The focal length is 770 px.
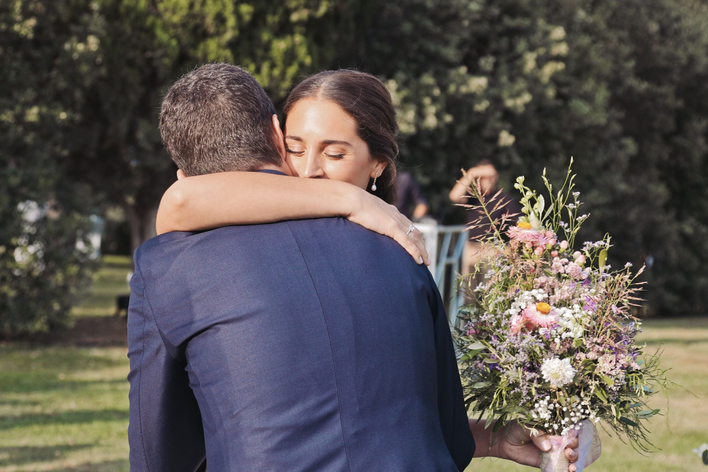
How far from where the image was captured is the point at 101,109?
11567 mm

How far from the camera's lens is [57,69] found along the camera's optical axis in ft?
34.6

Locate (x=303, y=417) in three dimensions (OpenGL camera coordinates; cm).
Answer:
(-11, -39, -164)

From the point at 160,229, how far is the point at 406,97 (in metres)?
11.5

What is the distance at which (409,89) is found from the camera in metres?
13.1

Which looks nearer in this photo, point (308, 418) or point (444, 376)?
point (308, 418)

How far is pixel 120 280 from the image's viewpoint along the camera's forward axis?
24117 millimetres

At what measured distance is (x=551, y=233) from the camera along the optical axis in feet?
7.62

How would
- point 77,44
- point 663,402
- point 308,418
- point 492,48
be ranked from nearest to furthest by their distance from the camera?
1. point 308,418
2. point 663,402
3. point 77,44
4. point 492,48

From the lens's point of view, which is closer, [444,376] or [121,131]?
[444,376]

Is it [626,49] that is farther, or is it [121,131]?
[626,49]

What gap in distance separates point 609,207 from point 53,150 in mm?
11657

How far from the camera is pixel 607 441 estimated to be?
6.33 metres

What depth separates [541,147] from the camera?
626 inches

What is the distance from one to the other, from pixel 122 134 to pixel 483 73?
681 cm

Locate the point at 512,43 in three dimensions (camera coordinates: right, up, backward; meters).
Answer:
(3.05, 3.72, -14.88)

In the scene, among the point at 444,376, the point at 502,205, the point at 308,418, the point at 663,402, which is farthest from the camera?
the point at 663,402

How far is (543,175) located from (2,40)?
984cm

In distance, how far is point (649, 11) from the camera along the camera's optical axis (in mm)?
18438

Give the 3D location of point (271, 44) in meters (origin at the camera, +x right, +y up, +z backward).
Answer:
(-1.21, 2.80, -11.26)

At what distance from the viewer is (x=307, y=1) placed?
1144 cm

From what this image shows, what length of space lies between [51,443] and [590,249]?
16.2ft

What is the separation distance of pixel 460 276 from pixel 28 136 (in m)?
9.30
